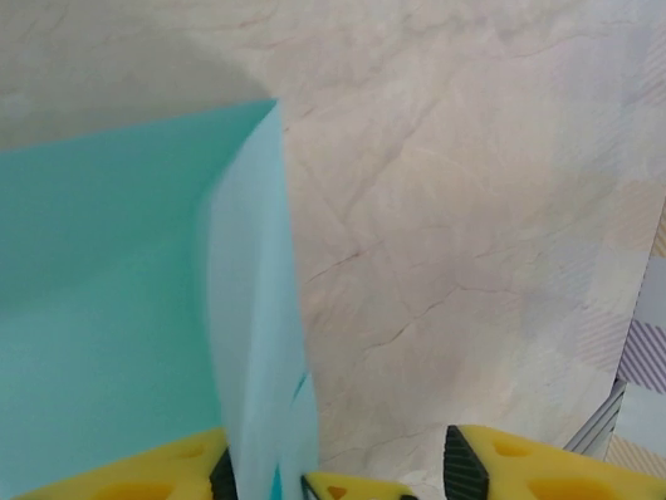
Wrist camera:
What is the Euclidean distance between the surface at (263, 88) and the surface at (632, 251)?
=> 465 mm
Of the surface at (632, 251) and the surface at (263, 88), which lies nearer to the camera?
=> the surface at (263, 88)
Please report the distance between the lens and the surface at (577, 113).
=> 293 mm
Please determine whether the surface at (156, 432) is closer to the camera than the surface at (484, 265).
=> yes
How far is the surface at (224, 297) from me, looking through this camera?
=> 148 mm
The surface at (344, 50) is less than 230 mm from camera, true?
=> yes
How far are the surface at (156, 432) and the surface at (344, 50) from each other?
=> 129 mm
